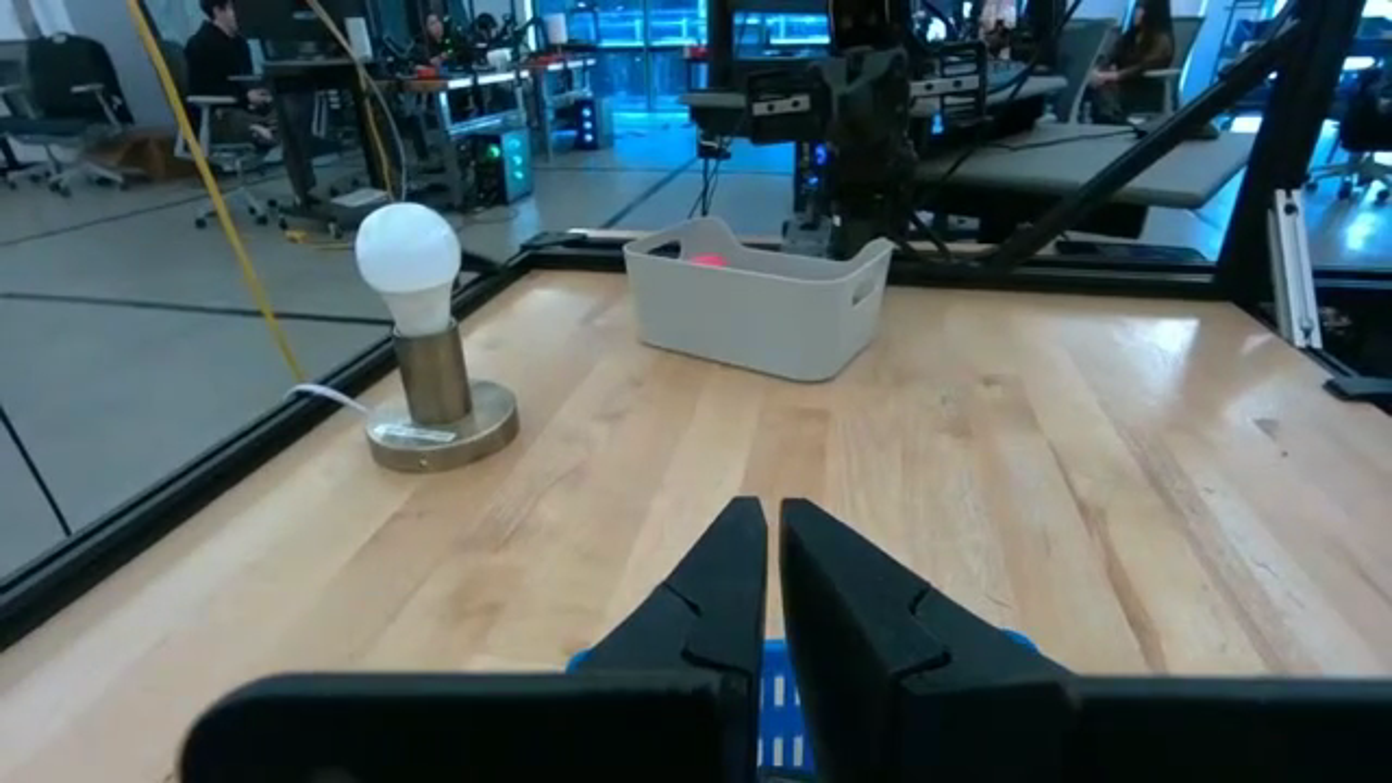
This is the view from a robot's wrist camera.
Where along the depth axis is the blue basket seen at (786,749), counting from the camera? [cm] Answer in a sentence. From the viewpoint of this photo, the blue basket seen at (786,749) is 24.8 cm away.
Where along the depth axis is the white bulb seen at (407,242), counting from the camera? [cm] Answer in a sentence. From the viewpoint of this photo, the white bulb seen at (407,242) is 40.2 cm away.
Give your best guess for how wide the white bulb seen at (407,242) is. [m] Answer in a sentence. To fit around the white bulb seen at (407,242), the fingers should spread 0.054 m.
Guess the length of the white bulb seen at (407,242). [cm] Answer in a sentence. At full length, the white bulb seen at (407,242) measures close to 7.8 cm.
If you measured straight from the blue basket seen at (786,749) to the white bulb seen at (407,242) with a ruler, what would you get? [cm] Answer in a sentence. The distance separating the blue basket seen at (786,749) and the white bulb seen at (407,242) is roughly 32.9 cm.
